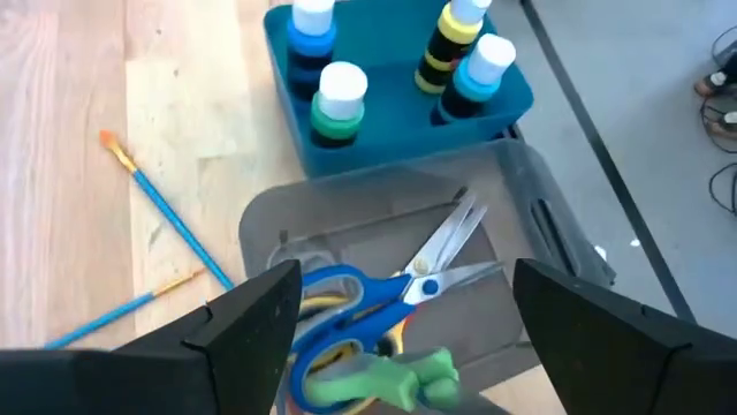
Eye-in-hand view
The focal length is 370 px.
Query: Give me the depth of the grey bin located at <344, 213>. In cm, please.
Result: 29.1 centimeters.
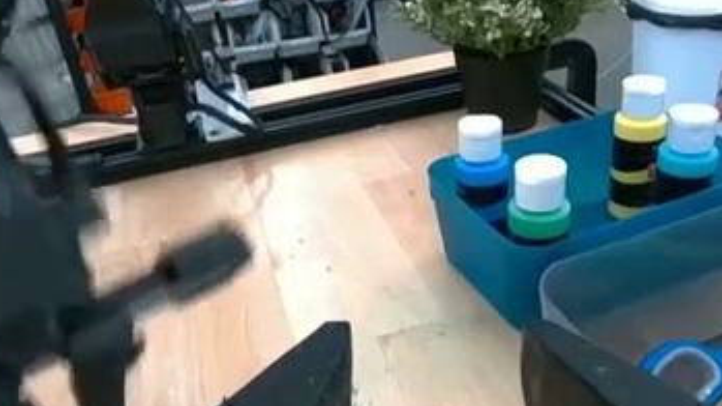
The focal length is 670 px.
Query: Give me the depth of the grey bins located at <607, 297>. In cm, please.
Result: 37.8 centimeters.
